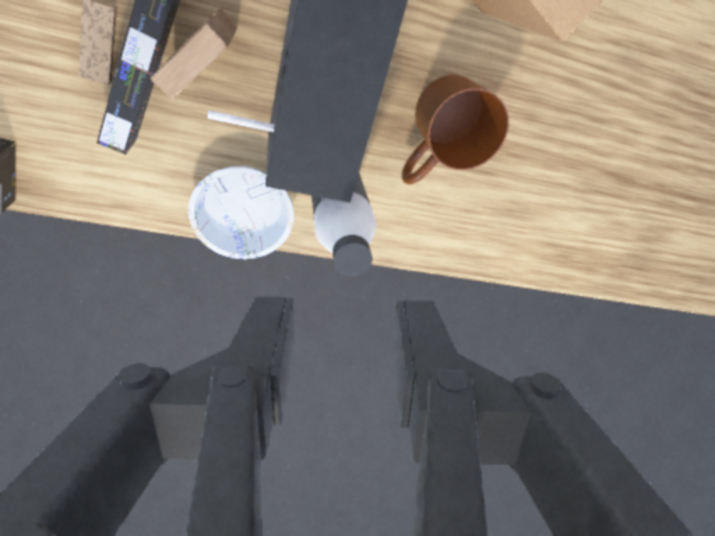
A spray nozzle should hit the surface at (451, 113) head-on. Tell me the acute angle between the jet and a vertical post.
0 deg

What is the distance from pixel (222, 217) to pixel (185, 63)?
19.0 cm

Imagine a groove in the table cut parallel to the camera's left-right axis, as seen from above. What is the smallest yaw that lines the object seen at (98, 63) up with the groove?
71 deg

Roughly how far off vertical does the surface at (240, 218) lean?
90 deg

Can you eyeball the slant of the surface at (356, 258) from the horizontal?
0 deg

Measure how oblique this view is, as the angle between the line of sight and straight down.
35 deg

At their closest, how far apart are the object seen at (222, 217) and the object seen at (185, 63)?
8.4 cm

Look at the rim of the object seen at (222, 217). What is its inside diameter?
9.2 cm

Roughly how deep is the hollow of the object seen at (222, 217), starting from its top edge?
2.1 cm

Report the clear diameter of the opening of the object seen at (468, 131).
7.1 cm

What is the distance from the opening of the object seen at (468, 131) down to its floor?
6.0 cm

